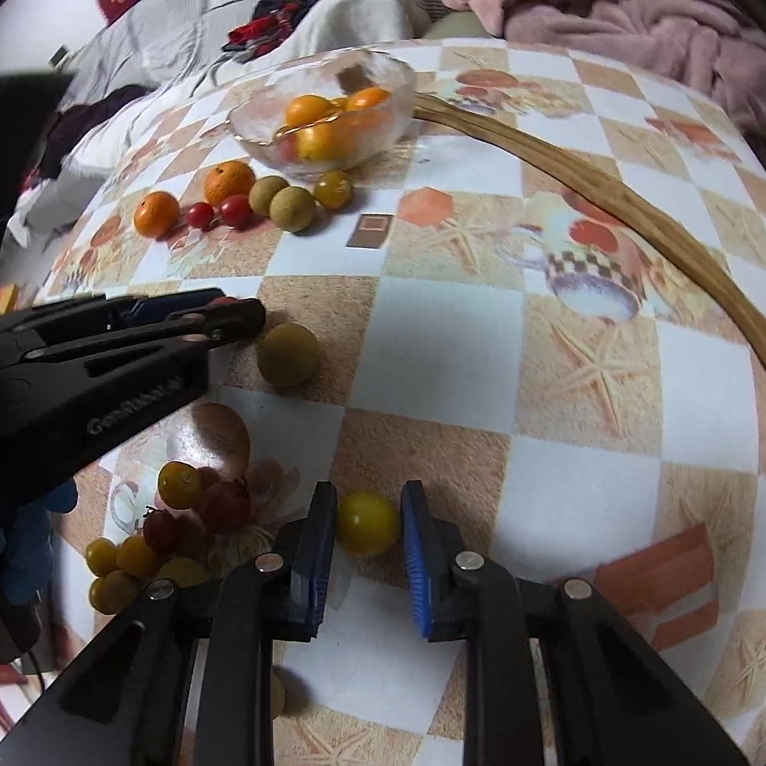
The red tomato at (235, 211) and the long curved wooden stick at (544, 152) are 18.8 centimetres apart.
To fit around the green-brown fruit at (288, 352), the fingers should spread 2.7 centimetres.
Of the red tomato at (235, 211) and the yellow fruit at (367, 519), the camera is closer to the yellow fruit.
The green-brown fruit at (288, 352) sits 13.9 centimetres from the camera.
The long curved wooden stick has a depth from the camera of 15.5 centimetres.
